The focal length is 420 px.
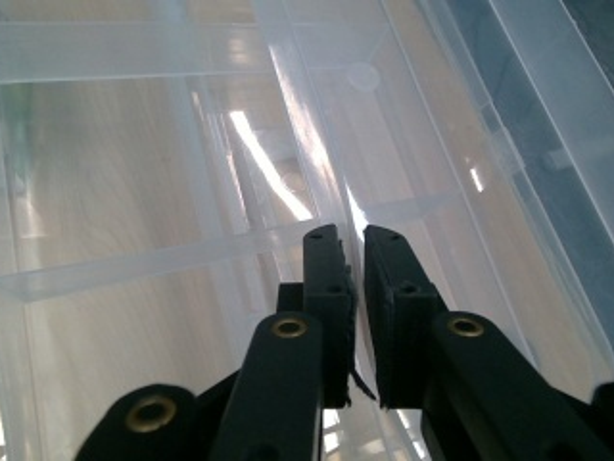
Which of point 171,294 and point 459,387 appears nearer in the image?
point 459,387

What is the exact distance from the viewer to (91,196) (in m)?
0.261

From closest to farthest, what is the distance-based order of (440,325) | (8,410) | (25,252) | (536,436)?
(536,436), (440,325), (8,410), (25,252)

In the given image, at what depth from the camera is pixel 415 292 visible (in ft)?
0.257

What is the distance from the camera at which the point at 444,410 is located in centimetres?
6.9

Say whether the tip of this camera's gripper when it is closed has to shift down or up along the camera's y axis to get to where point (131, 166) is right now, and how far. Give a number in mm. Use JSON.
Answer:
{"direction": "up", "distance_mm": 51}

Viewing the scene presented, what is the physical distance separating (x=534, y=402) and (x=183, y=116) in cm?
28.4

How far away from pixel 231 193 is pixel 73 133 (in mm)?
106

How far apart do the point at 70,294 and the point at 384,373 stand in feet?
0.714

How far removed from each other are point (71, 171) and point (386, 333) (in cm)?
25.1

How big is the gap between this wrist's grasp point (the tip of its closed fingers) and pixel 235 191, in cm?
18.5

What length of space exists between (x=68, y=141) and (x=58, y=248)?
0.071 m

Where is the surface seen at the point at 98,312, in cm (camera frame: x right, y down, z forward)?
(-12.0, 4.7, 24.1)

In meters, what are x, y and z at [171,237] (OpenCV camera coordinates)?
(-0.086, 0.004, 0.267)

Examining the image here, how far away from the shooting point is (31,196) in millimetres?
250

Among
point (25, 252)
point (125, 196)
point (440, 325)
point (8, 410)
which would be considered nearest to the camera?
point (440, 325)

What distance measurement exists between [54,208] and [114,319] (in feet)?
0.253

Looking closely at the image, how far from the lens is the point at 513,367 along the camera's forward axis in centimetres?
6.0

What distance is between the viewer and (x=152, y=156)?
0.280 m

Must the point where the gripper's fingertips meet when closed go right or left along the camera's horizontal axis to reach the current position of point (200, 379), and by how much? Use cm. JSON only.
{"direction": "left", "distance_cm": 7.3}

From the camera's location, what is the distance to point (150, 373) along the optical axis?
9.35 inches

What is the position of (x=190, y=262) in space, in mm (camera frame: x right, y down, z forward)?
(-73, 20, 265)

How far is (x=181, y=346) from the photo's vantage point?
0.247m

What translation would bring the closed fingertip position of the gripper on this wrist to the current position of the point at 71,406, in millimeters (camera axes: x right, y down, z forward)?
(-136, 85, 109)

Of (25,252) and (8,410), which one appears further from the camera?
(25,252)

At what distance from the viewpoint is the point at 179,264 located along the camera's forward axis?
10.34 inches

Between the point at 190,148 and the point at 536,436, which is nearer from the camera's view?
the point at 536,436
